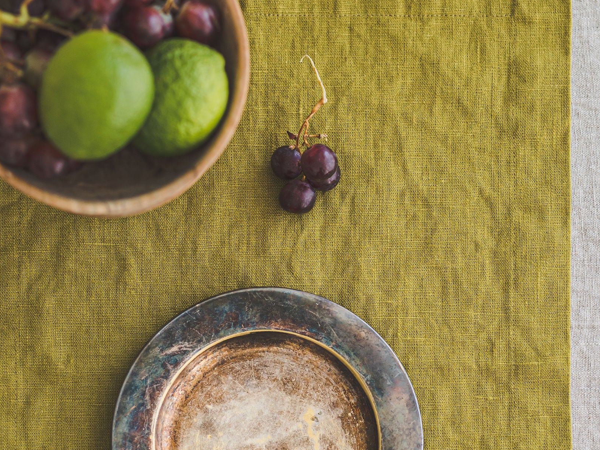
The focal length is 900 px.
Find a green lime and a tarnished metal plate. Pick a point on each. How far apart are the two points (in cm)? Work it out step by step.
Green lime: at (95, 94), depth: about 39.0 cm
Tarnished metal plate: at (268, 442), depth: about 53.7 cm
Offset in the image plane: about 18.4 cm
Depth offset = 53.7 - 39.0 = 14.7 cm
Total distance = sqrt(offset in the image plane^2 + depth offset^2) = sqrt(18.4^2 + 14.7^2) = 23.6 cm
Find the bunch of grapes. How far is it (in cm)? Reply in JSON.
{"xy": [54, 13], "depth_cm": 42.0}
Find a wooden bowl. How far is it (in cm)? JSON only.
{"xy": [127, 165], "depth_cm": 45.9}
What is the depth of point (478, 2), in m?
0.539
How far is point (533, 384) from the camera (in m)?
0.544
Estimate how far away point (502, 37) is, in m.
0.540
